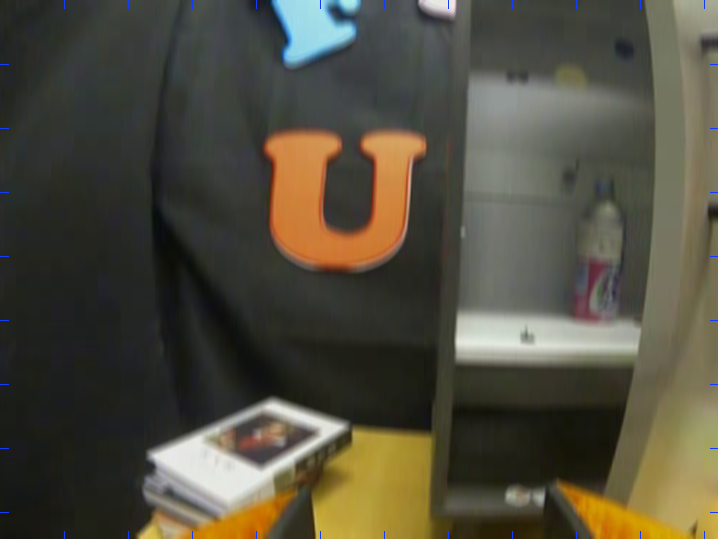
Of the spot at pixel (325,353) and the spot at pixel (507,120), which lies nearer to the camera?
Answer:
the spot at pixel (507,120)
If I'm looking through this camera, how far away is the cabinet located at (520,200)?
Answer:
approximately 62.1 centimeters
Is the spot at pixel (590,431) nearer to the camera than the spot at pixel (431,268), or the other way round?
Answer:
the spot at pixel (590,431)
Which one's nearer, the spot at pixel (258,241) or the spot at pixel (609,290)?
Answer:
the spot at pixel (609,290)
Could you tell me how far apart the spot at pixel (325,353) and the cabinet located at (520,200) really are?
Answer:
approximately 48.5 centimeters
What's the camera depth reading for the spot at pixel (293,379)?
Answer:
approximately 89.3 centimeters
